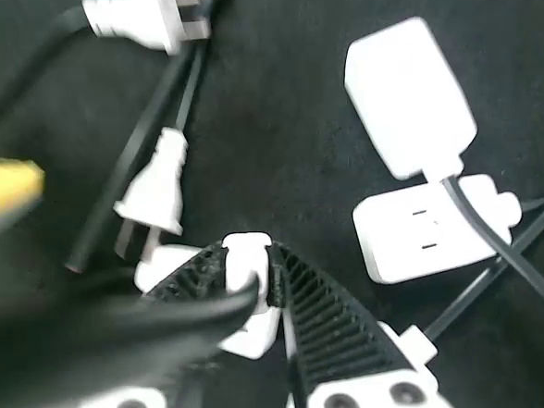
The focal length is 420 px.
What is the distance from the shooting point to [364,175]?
17.0cm

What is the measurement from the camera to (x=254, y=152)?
175mm

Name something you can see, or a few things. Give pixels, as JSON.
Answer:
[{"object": "small white block", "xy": [245, 248]}]

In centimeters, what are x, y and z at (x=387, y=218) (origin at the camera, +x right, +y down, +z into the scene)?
(4.1, 0.5, 14.8)

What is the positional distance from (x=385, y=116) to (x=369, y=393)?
0.099 metres

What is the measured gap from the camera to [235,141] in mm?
176

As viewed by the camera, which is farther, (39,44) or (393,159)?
(39,44)

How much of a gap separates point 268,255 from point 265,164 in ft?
0.177

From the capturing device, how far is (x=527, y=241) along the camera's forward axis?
0.156 m

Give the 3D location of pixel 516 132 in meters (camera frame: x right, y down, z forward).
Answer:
(0.096, -0.028, 0.165)

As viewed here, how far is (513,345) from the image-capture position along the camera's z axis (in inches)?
6.24

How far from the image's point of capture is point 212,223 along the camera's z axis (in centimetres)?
17.4

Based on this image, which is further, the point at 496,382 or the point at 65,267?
the point at 65,267

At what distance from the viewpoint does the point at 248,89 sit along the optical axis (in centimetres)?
17.7

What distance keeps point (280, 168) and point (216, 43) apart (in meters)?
0.061

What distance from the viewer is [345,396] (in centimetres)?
7.7

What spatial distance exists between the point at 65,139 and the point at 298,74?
0.343 ft

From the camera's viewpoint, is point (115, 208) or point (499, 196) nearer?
point (499, 196)
